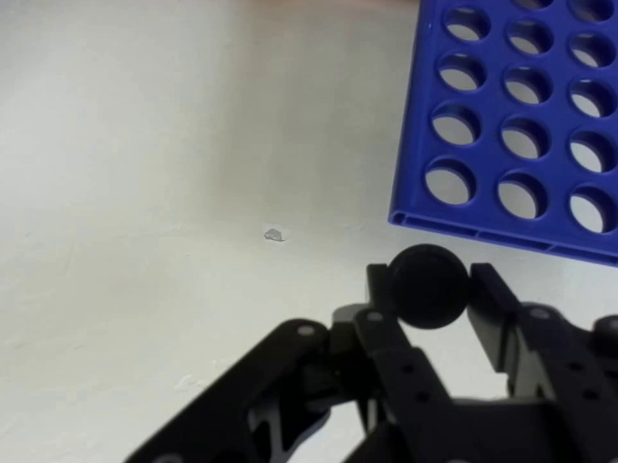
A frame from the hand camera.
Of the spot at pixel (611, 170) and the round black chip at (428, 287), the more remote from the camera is the spot at pixel (611, 170).
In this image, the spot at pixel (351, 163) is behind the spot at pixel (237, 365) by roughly 251 millimeters.
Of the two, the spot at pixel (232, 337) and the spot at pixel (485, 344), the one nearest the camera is the spot at pixel (485, 344).
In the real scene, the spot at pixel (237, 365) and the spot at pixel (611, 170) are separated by 205 millimeters, point to point.
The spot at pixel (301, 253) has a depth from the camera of 337 millimeters.
